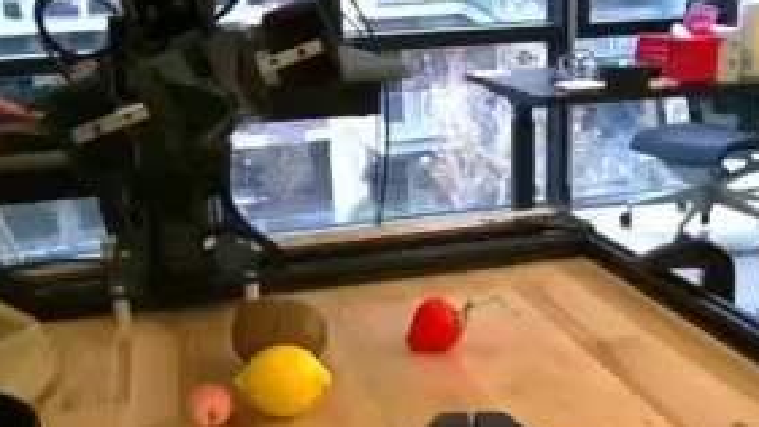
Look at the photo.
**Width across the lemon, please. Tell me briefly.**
Around 0.04 m across.

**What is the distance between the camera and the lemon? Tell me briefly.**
It's roughly 0.52 m from the lens.

